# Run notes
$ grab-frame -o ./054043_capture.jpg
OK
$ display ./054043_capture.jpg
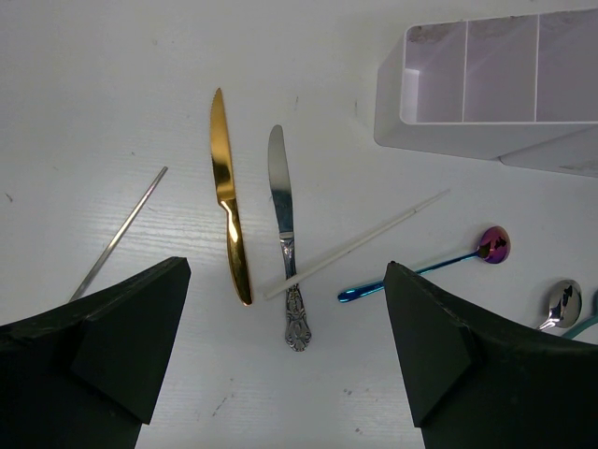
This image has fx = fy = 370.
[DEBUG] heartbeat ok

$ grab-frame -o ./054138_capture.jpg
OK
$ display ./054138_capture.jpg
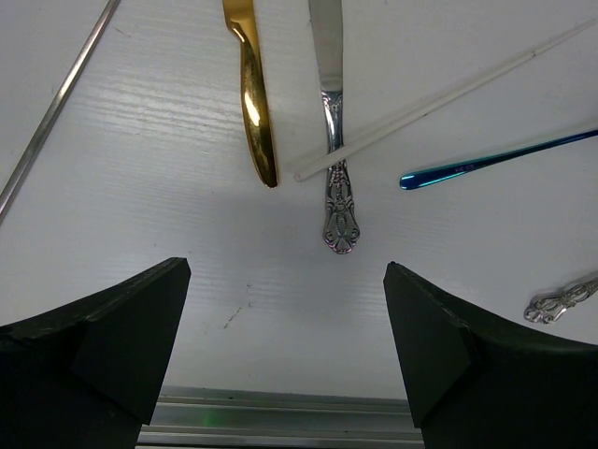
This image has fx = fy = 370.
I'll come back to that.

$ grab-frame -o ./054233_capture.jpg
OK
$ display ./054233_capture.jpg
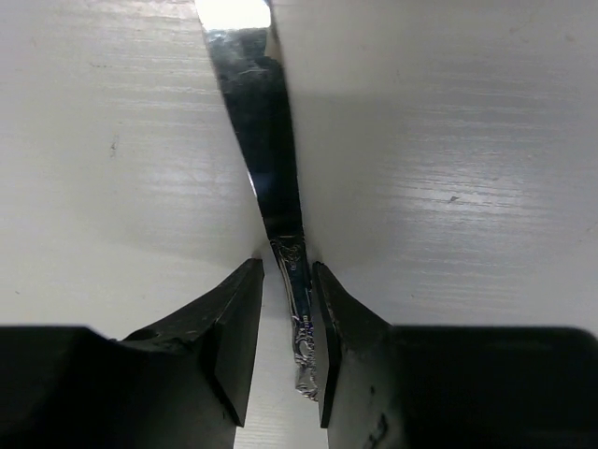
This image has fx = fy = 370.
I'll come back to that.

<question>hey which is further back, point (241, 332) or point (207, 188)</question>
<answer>point (207, 188)</answer>
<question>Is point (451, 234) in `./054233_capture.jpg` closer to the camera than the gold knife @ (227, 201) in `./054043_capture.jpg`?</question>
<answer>Yes.</answer>
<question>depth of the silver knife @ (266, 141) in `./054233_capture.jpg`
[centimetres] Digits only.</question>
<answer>12.2</answer>
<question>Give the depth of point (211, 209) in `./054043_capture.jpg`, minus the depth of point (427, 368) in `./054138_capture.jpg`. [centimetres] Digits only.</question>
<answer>26.3</answer>
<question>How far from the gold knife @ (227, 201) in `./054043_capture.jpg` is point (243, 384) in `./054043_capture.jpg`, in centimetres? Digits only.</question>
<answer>18.0</answer>
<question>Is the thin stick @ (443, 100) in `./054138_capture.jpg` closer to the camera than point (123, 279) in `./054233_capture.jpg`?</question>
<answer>No.</answer>
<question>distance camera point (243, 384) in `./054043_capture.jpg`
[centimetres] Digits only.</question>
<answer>35.9</answer>
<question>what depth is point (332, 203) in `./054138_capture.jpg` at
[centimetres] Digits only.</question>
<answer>25.9</answer>
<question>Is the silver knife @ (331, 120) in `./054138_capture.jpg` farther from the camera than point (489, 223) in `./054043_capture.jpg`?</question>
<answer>No.</answer>
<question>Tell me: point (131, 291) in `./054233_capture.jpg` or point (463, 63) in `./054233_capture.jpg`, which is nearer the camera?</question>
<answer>point (463, 63) in `./054233_capture.jpg`</answer>
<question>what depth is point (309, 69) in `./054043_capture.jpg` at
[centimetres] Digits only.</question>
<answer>38.7</answer>
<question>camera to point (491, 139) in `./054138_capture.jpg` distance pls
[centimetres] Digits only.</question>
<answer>26.2</answer>
